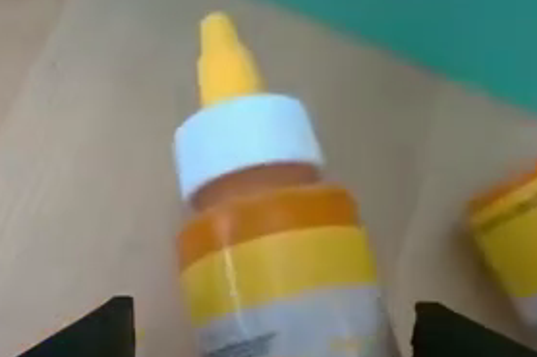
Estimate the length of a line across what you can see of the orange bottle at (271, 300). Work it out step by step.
True size ≈ 3.0 cm
Endpoints: (191, 321), (375, 274)
Size in pixels = √((375 - 191)² + (321 - 274)²) = 190 px
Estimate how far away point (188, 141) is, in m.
0.107
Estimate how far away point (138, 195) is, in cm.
14.0
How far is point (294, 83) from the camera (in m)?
0.150
